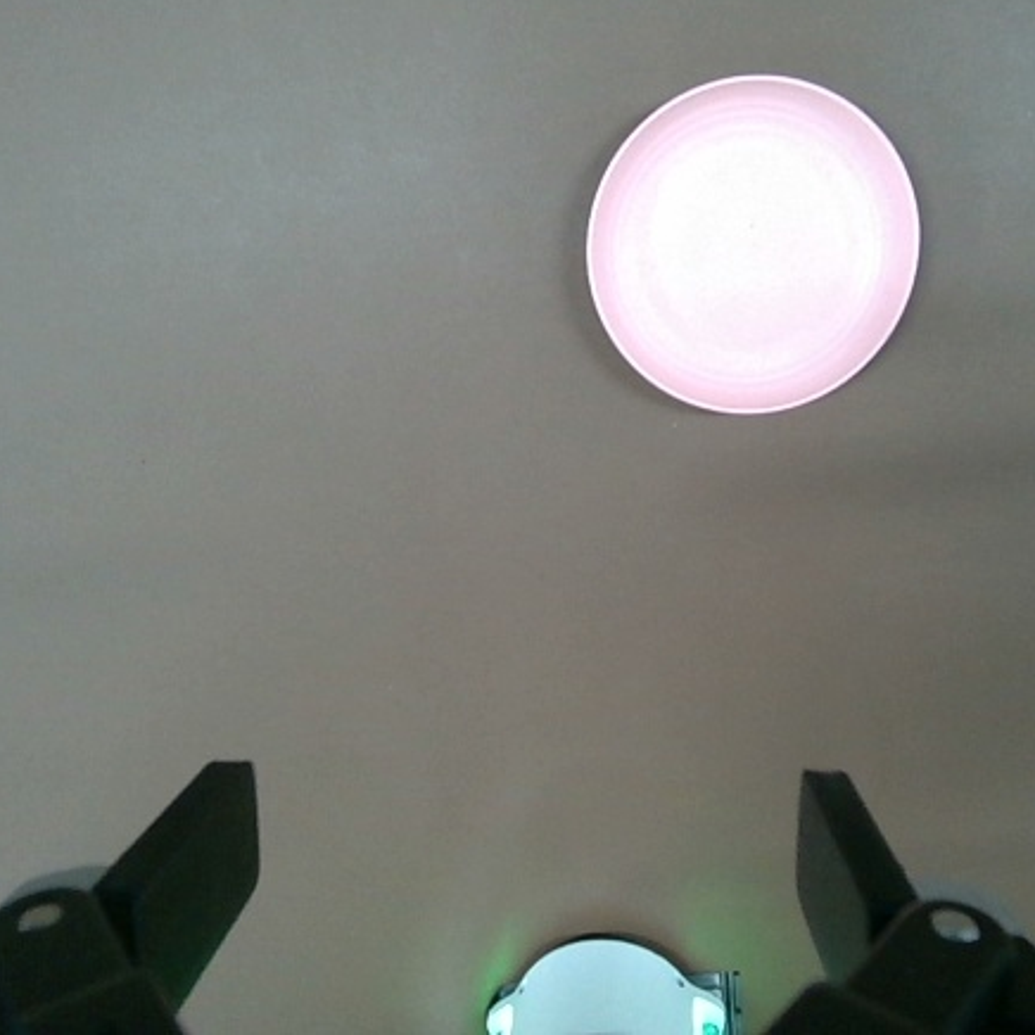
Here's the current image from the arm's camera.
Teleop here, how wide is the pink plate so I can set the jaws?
7.8 inches.
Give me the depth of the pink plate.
22.4 inches.
